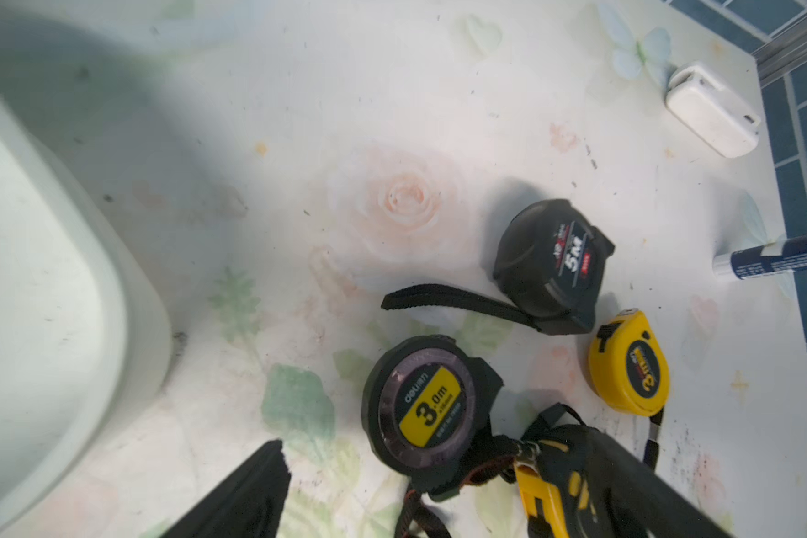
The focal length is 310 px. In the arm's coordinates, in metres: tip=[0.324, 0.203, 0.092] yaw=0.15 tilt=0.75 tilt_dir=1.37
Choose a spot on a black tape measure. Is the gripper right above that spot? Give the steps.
Black tape measure: at (432, 388)
Spot straight below the gripper: (398, 417)
Gap right in the image ≈ 0.017 m
Gap up in the image ≈ 0.012 m
Image right, in the arm's axes = (cos(yaw), sin(yaw)) = (cos(0.15), sin(0.15)) = (0.989, 0.149)
Image up, in the arm's axes = (-sin(yaw), cos(yaw)) = (-0.149, 0.989)
Move = gap right · image right + gap up · image up = 0.017 · (0.989, 0.149) + 0.012 · (-0.149, 0.989) = (0.015, 0.014) m
New position = tip + move = (0.324, 0.203) + (0.015, 0.014) = (0.339, 0.217) m
Distance to move = √(0.015² + 0.014²) = 0.021 m
Lined up (within 0.02 m)? 0.021 ≥ 0.02, so no
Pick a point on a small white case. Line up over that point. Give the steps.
Small white case: at (703, 100)
Spot straight below the gripper: (398, 417)
Gap right in the image ≈ 0.296 m
Gap up in the image ≈ 0.250 m
Image right, in the arm's axes = (cos(yaw), sin(yaw)) = (cos(0.15), sin(0.15)) = (0.989, 0.149)
Image up, in the arm's axes = (-sin(yaw), cos(yaw)) = (-0.149, 0.989)
Move = gap right · image right + gap up · image up = 0.296 · (0.989, 0.149) + 0.250 · (-0.149, 0.989) = (0.255, 0.291) m
New position = tip + move = (0.324, 0.203) + (0.255, 0.291) = (0.579, 0.494) m
Distance to move = √(0.255² + 0.291²) = 0.387 m
Lined up already (within 0.02 m)? 0.387 ≥ 0.02, so no
